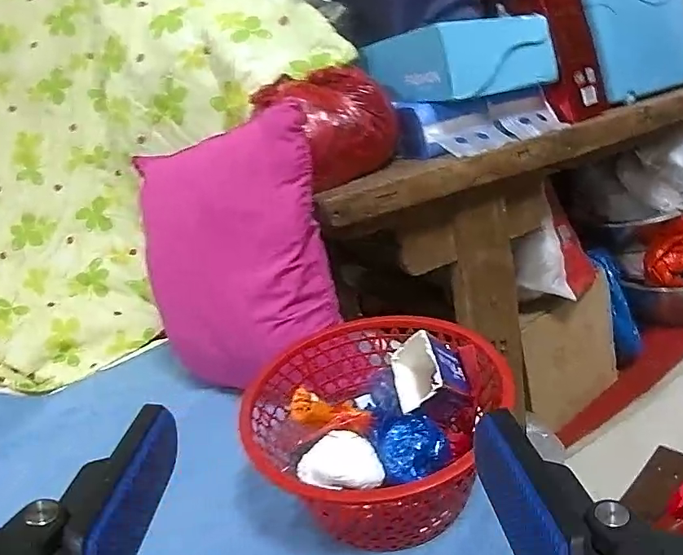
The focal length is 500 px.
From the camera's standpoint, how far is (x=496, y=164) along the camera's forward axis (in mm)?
663

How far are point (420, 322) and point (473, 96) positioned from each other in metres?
0.343

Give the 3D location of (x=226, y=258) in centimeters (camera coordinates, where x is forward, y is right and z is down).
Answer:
(59.1, -13.8, -2.2)

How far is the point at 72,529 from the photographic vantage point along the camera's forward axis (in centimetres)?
7.3

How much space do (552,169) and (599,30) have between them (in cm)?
29.2

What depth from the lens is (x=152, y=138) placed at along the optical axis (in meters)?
0.956

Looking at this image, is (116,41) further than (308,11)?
Yes

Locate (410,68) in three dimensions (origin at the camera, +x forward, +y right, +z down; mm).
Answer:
(690, 104, -309)

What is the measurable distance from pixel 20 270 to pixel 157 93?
2.024 feet

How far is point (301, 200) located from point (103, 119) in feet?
2.890

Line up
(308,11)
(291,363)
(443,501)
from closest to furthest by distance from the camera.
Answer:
(443,501)
(291,363)
(308,11)

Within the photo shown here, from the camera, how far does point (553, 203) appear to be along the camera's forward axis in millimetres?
877

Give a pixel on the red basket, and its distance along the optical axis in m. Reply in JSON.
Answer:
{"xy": [378, 436], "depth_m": 0.410}

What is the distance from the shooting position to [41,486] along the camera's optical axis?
1.969ft

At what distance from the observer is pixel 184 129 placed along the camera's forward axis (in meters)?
0.889

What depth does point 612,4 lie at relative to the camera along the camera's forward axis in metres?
0.725

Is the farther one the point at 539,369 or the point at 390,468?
the point at 539,369

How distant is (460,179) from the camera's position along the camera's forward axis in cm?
64.7
